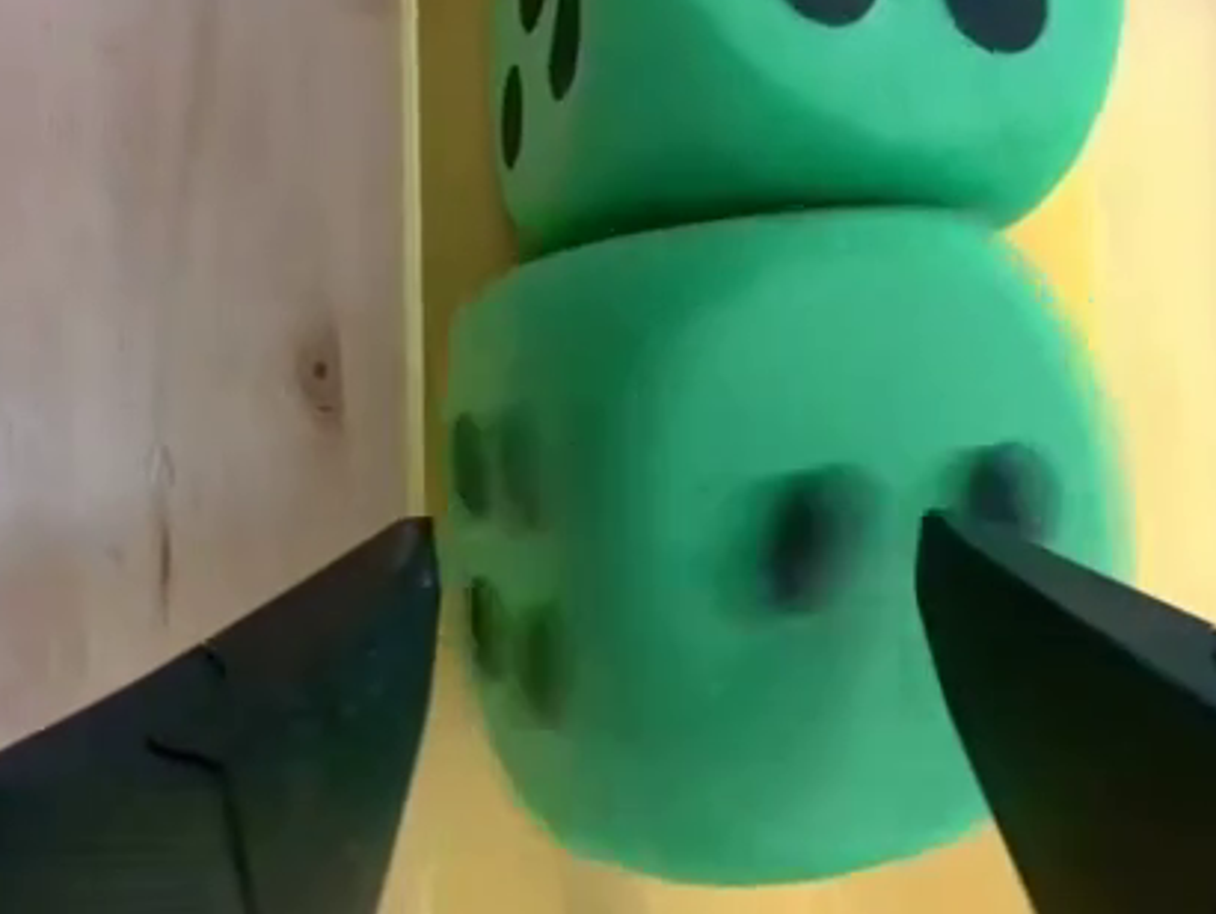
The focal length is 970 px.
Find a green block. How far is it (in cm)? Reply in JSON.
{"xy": [754, 384], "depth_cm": 10.5}
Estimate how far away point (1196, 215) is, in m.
0.246
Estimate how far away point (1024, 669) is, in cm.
8.5
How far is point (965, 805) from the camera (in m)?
0.113
